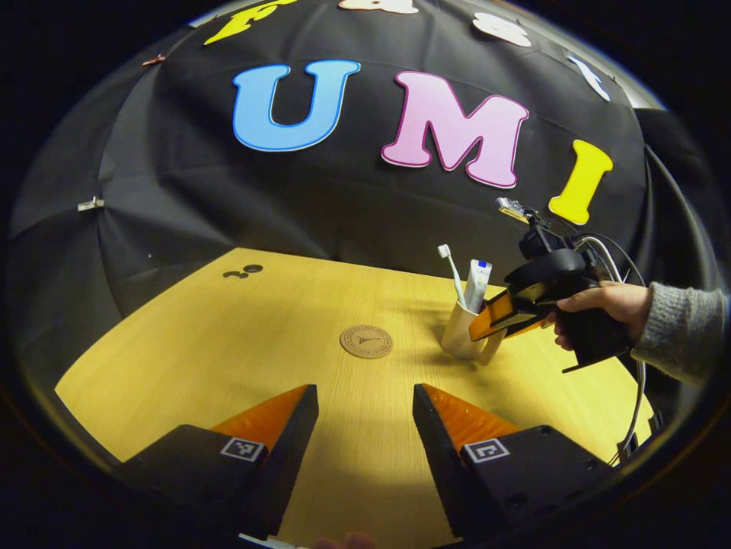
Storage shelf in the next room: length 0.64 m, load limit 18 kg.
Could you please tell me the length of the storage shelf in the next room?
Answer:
The storage shelf in the next room is 0.64 m long.
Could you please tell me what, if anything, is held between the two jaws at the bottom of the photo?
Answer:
Nothing is held between those two jaws, which are open.
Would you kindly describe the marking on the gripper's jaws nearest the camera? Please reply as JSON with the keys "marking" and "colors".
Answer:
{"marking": "square fiducial tags", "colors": ["black", "white"]}
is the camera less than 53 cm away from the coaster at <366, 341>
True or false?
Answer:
True
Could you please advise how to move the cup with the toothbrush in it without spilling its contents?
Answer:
Keep it upright and move slowly.
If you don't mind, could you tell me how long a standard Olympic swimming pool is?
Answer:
A standard Olympic swimming pool is 50 metres long.
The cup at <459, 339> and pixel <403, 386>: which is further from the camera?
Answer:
My answer is the cup at <459, 339>.
